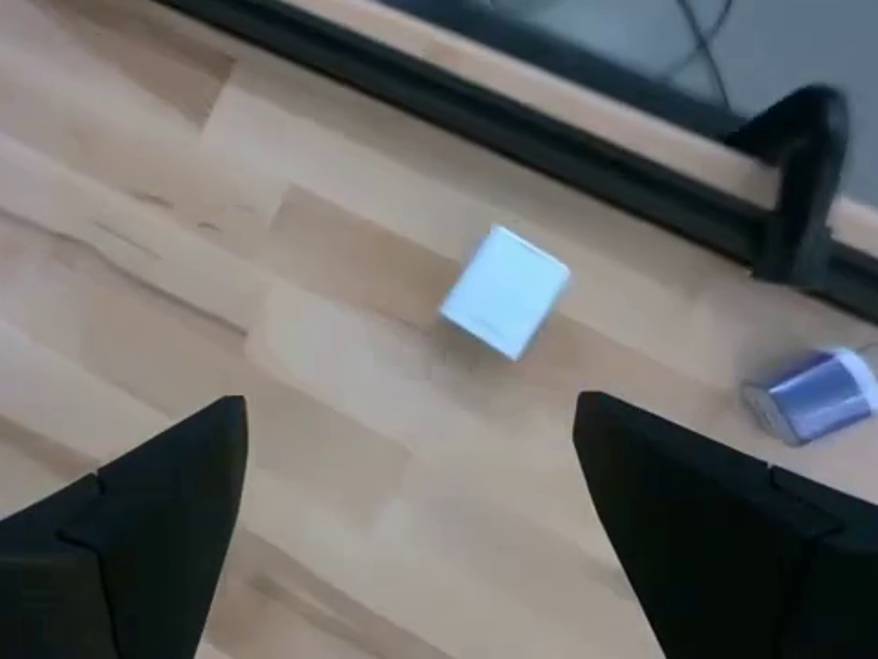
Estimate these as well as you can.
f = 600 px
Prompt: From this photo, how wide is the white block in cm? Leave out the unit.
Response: 3.8

